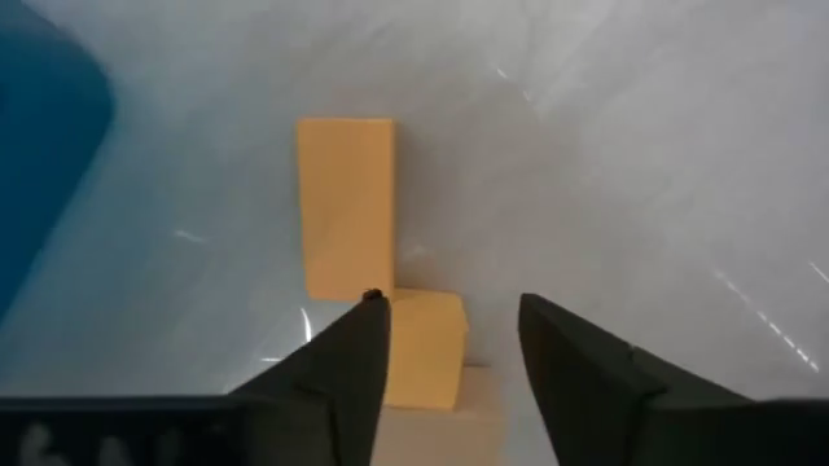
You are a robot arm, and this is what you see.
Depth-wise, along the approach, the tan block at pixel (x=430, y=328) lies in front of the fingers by 30 millimeters.
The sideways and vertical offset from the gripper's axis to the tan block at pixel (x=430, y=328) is 6 millimeters to the left and 25 millimeters down.
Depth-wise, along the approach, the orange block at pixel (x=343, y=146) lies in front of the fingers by 38 millimeters.
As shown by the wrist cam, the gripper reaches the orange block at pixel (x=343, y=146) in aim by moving up.
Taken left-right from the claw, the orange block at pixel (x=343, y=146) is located 34 millimeters to the left.
